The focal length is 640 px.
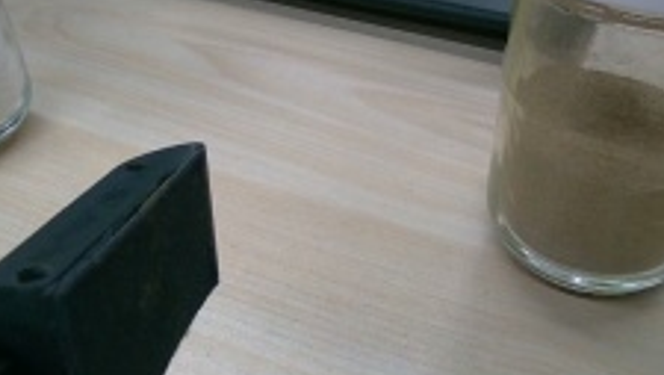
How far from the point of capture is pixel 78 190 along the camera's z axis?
0.207 m

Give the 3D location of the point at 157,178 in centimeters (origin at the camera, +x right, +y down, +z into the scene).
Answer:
(-2.1, -0.1, 8.2)

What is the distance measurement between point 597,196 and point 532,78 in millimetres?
31

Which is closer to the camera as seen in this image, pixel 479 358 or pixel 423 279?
pixel 479 358

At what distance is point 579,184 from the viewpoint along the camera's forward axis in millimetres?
141

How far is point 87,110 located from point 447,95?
0.438ft

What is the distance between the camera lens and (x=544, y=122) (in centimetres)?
13.9

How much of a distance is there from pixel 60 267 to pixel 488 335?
11.8 cm

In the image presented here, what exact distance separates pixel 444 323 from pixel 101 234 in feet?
0.362

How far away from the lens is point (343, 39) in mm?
287

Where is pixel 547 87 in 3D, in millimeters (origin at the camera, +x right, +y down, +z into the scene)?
(47, -22, 134)

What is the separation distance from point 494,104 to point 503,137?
0.085 m

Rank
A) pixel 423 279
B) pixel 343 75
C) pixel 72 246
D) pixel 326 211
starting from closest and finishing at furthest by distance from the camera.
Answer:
pixel 72 246 < pixel 423 279 < pixel 326 211 < pixel 343 75

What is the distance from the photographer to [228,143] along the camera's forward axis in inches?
8.92

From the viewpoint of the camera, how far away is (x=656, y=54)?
0.116 m

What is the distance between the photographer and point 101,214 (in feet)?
0.240

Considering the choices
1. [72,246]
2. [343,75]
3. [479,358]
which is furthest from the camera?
[343,75]

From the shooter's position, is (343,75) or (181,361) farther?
(343,75)

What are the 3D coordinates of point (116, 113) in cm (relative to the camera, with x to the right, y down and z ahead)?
(-7.7, -2.7, 24.3)

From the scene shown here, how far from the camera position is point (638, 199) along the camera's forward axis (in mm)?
138

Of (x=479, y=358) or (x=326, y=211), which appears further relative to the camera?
(x=326, y=211)

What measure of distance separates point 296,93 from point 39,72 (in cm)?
10.3

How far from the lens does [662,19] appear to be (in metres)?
0.111
